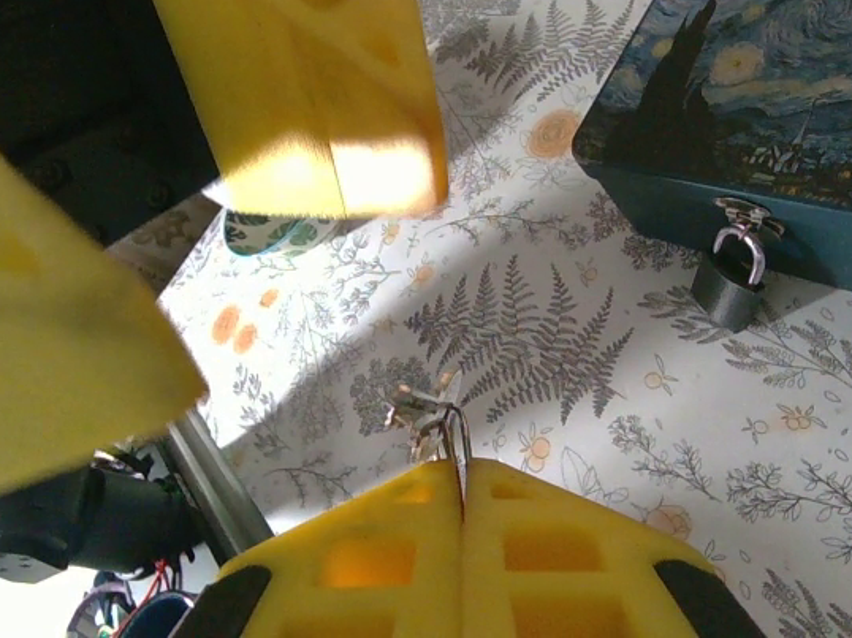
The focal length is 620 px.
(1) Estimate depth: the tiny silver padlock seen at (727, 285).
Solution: 271 mm
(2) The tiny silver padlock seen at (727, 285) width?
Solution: 28 mm
